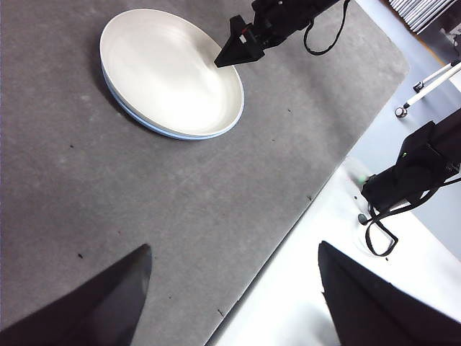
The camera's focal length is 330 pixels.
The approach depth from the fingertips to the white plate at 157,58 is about 0.398 m.
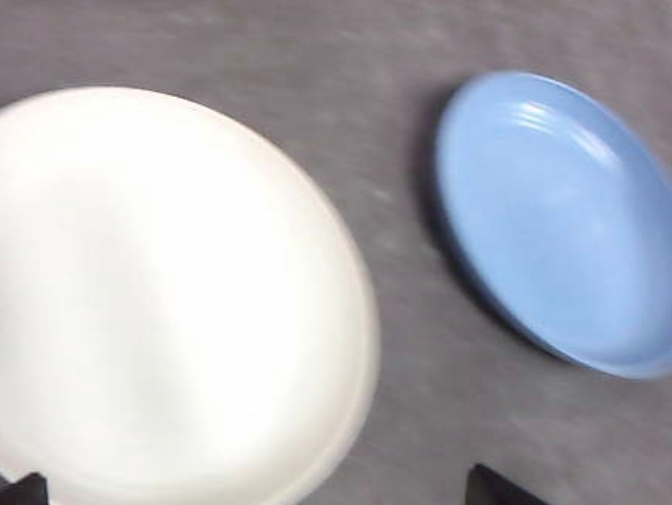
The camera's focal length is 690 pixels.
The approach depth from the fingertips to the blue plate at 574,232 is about 0.341 m.
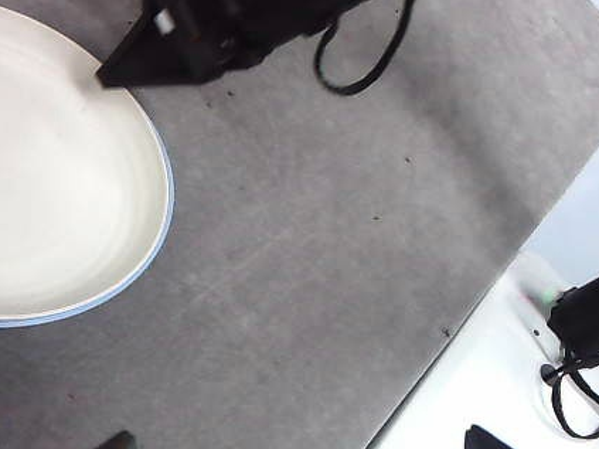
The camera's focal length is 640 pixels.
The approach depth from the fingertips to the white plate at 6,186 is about 0.252 m.
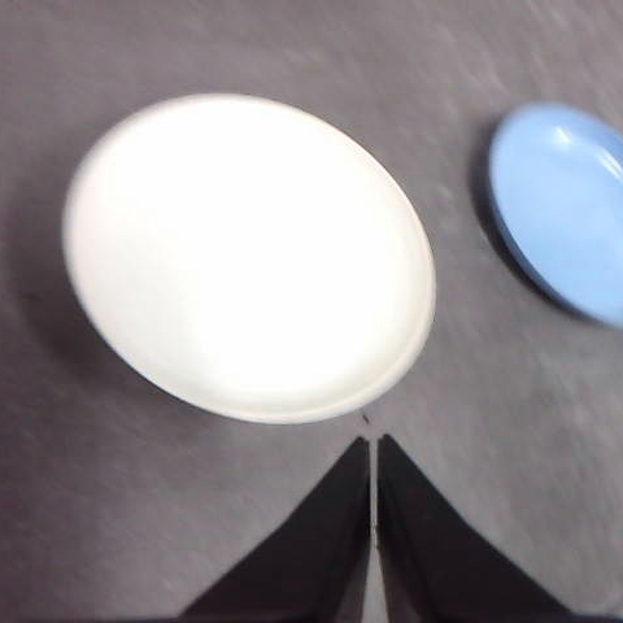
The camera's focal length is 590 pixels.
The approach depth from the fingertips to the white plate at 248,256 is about 0.229 m.
